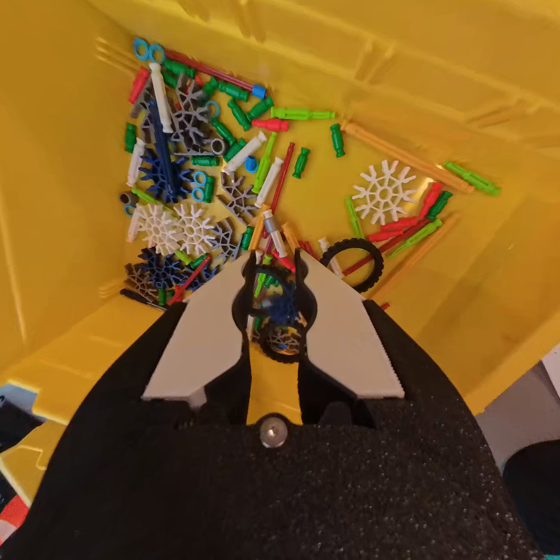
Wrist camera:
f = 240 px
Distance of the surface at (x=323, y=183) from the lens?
156 mm
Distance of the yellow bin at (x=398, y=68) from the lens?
81 mm
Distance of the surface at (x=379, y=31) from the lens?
68 mm
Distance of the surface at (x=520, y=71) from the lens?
64 mm
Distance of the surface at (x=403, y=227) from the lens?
157 mm
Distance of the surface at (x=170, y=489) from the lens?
44 mm
